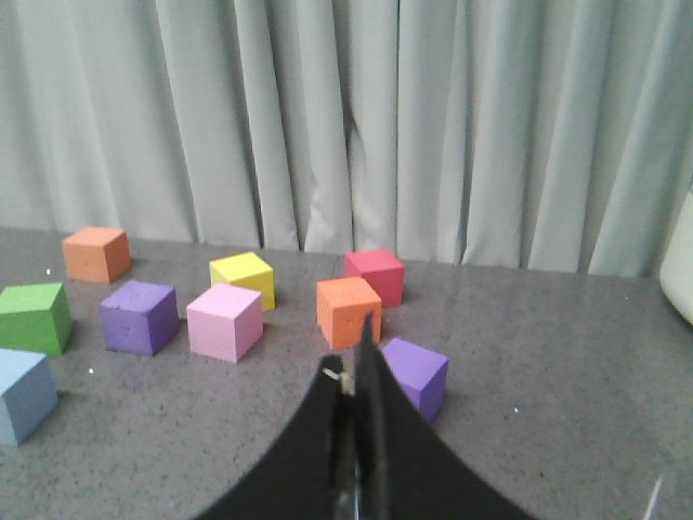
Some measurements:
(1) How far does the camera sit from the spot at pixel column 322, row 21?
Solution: 71.4 cm, roughly.
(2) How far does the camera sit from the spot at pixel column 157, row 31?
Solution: 79.1 cm, roughly.
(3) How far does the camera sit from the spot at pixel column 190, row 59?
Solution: 75.4 cm, roughly.
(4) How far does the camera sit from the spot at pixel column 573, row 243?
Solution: 80.8 cm, roughly.
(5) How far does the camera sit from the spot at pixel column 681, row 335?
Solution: 67.2 cm, roughly.
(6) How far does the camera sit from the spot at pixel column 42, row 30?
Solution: 81.1 cm, roughly.
